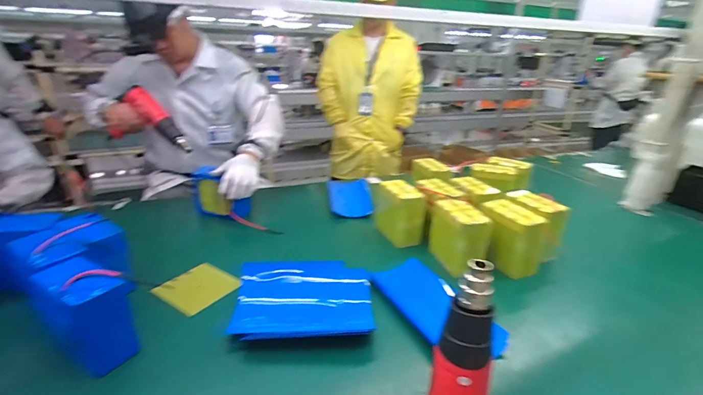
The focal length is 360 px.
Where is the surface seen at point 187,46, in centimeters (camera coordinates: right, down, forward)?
(-51.5, -47.5, 113.8)

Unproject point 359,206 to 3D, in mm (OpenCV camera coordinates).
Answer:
(27, 30, 1150)

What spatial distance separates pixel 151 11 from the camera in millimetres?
986

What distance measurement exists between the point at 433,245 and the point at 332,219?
1.048ft

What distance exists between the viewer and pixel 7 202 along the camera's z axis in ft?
3.818

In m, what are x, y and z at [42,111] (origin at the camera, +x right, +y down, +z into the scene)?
(-1.371, -0.382, 1.604)

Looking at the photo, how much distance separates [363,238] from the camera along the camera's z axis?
1012mm

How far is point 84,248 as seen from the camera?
0.676 metres

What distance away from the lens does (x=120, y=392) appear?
22.51 inches

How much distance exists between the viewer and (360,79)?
5.616 ft

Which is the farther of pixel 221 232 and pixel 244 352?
pixel 221 232

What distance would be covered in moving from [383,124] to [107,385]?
1478mm

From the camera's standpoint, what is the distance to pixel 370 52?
5.603 ft

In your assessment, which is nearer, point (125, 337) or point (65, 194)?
point (125, 337)

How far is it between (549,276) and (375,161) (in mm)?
1095

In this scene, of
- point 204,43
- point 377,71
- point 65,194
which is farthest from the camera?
point 65,194

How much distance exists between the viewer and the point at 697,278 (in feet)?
2.960

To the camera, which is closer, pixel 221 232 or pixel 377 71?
pixel 221 232

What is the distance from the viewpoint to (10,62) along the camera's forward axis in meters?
1.527

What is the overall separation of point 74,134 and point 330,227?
5.933 feet

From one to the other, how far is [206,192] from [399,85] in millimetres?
1070

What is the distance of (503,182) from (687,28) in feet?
2.225

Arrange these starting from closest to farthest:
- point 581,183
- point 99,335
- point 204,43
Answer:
point 99,335
point 204,43
point 581,183
